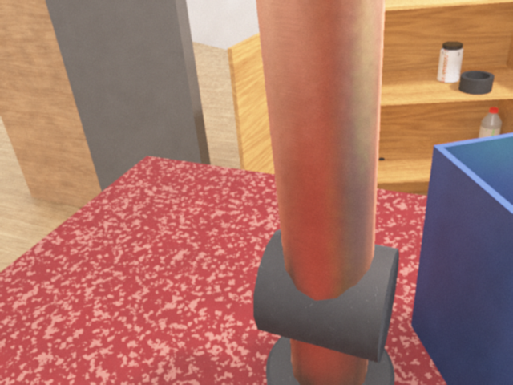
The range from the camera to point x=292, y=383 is 44 cm.
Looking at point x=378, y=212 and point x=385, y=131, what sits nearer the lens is point x=378, y=212.
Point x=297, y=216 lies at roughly 32 cm from the camera.
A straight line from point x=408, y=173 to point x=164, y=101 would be 91 cm long.
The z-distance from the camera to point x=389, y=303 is 39 cm.
